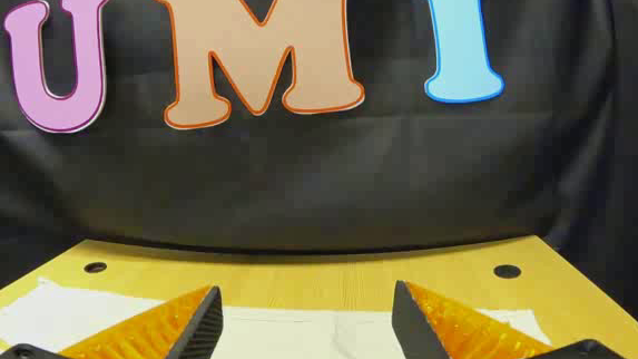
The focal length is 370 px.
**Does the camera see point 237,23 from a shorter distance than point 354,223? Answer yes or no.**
yes

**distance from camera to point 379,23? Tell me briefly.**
55.0 centimetres or so.

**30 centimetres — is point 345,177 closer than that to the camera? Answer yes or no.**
no

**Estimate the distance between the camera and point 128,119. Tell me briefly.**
Roughly 55.9 centimetres.

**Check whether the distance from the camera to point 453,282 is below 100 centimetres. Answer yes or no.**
yes

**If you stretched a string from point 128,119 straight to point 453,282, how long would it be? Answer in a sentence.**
It comes to 65.7 centimetres.

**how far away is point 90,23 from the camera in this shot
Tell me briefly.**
About 48.0 centimetres from the camera.

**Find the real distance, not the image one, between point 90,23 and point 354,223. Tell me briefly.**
Straight line: 64.1 centimetres.

